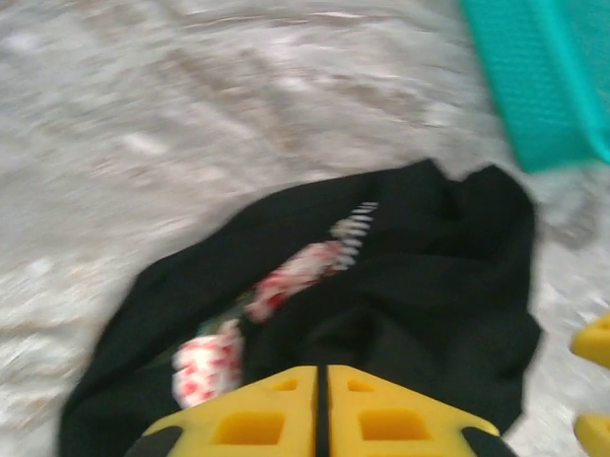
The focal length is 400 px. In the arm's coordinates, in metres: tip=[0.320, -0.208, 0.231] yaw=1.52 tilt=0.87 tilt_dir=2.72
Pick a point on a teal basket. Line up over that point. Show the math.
Teal basket: at (558, 52)
Going straight down, the gripper lands at: (208, 383)
Offset right in the picture ≈ 0.292 m
Offset up in the picture ≈ 0.300 m
Picture right, in the arm's axes = (cos(yaw), sin(yaw)) = (cos(1.52), sin(1.52)) = (0.051, 0.999)
Picture up, in the arm's axes = (-sin(yaw), cos(yaw)) = (-0.999, 0.051)
Move = offset right × picture right + offset up × picture up = 0.292 × (0.051, 0.999) + 0.300 × (-0.999, 0.051) = (-0.285, 0.307) m
Target = tip + move = (0.320, -0.208) + (-0.285, 0.307) = (0.035, 0.099) m
Length of the move = √((-0.285)² + 0.307²) = 0.419 m
Already lined up (within 0.02 m)? 0.419 ≥ 0.02, so no
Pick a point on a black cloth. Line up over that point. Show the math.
Black cloth: at (427, 314)
Going straight down, the gripper lands at: (208, 383)
Offset right in the picture ≈ 0.122 m
Offset up in the picture ≈ 0.041 m
Picture right, in the arm's axes = (cos(yaw), sin(yaw)) = (cos(1.52), sin(1.52)) = (0.051, 0.999)
Picture up, in the arm's axes = (-sin(yaw), cos(yaw)) = (-0.999, 0.051)
Move = offset right × picture right + offset up × picture up = 0.122 × (0.051, 0.999) + 0.041 × (-0.999, 0.051) = (-0.035, 0.124) m
Target = tip + move = (0.320, -0.208) + (-0.035, 0.124) = (0.285, -0.084) m
Length of the move = √((-0.035)² + 0.124²) = 0.129 m
Already lined up (within 0.02 m)? 0.129 ≥ 0.02, so no
